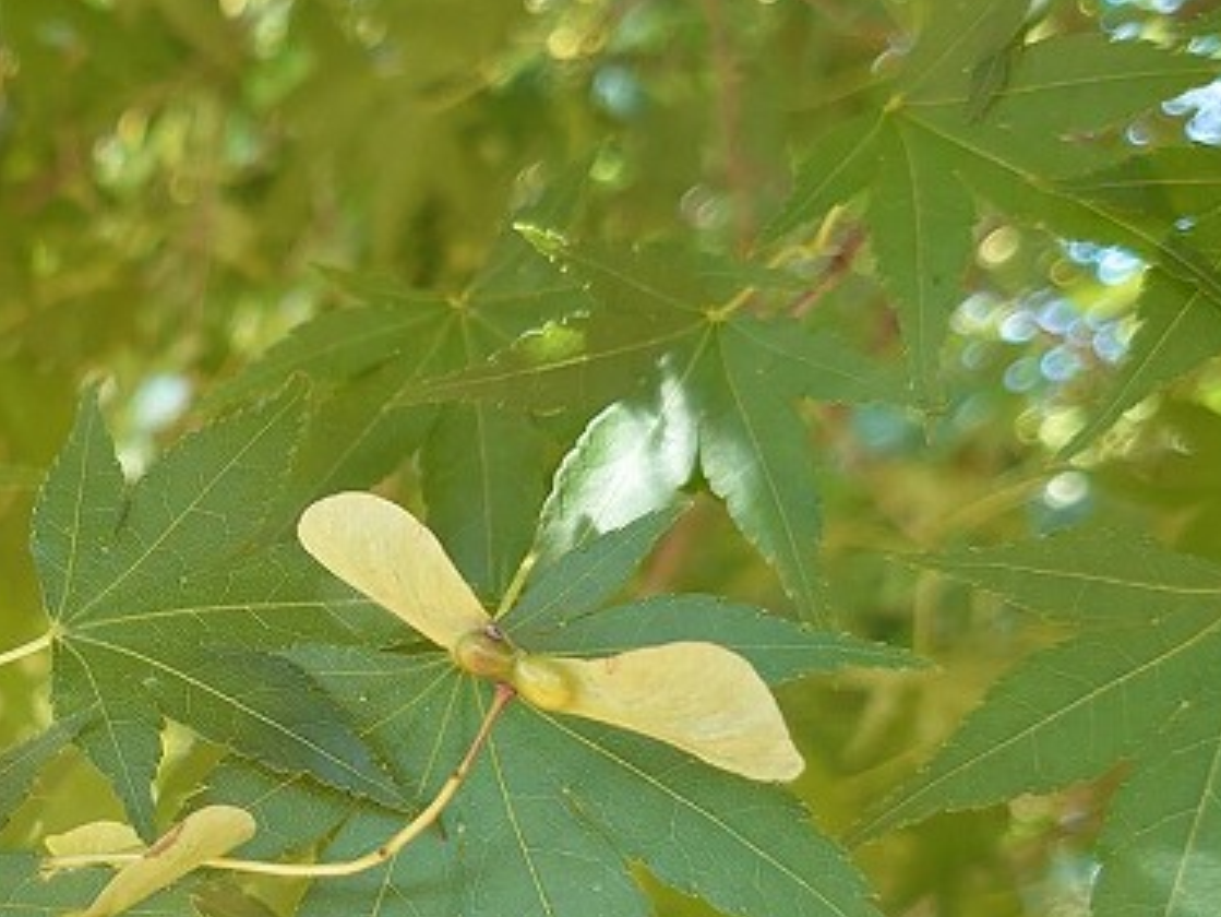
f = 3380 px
The distance separating the winged maple seed near 551,682 and point 1052,715 is roughly 5 centimeters.
The actual distance between the green maple leaf near 581,849 and point 600,587 is close to 2 centimeters.
Measured in 3D, the distance from point 374,892 to point 103,591 is 3 centimeters.
